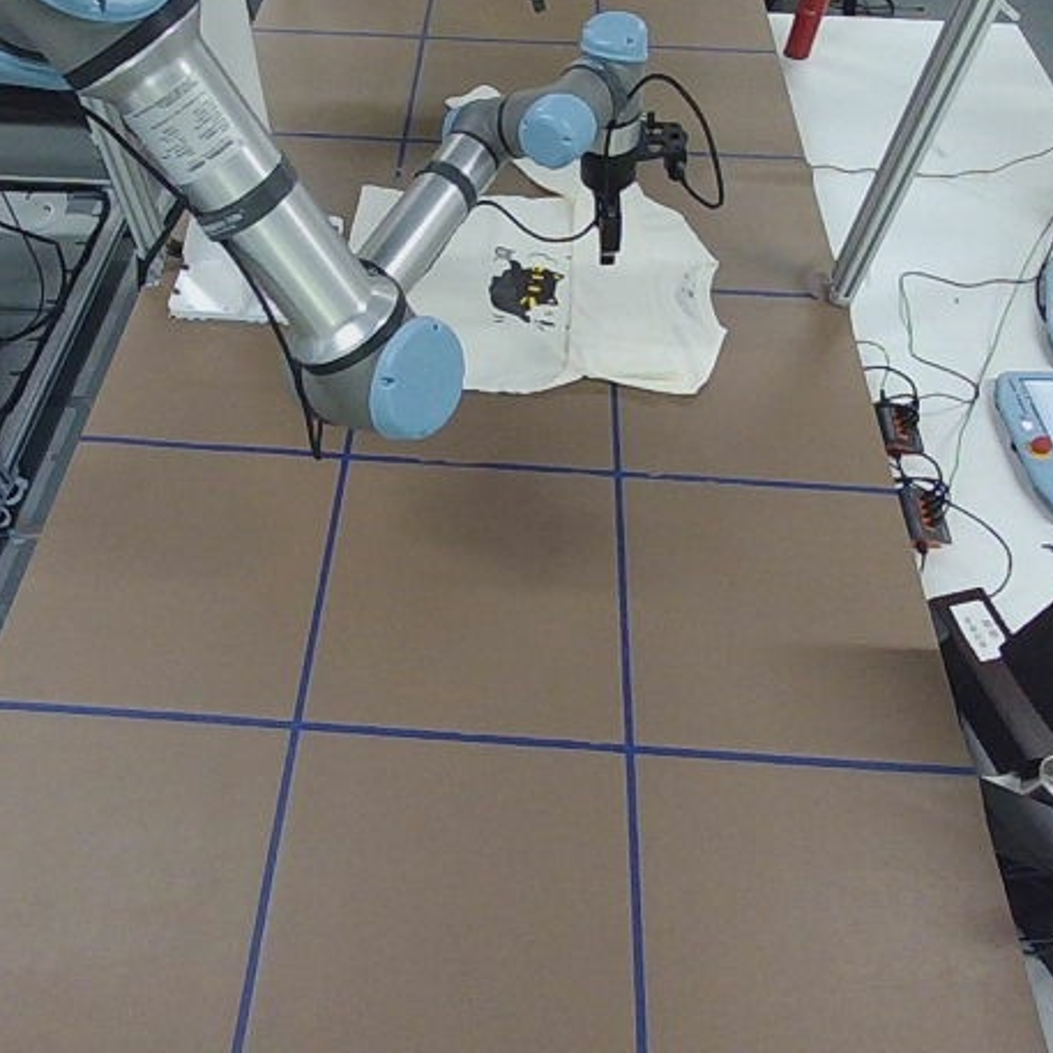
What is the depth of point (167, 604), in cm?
111.7
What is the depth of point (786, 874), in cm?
92.9
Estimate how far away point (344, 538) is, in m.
1.174
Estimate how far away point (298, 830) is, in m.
0.953
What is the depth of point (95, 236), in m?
2.632
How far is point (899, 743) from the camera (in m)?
1.010
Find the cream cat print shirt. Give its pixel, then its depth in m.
(528, 296), 1.452 m
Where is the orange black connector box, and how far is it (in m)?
(902, 429), 1.377 m
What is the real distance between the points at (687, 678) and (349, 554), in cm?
46.9
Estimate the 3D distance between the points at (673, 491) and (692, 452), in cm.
8.0
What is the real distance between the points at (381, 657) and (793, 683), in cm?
51.4
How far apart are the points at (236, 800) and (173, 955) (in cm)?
16.1
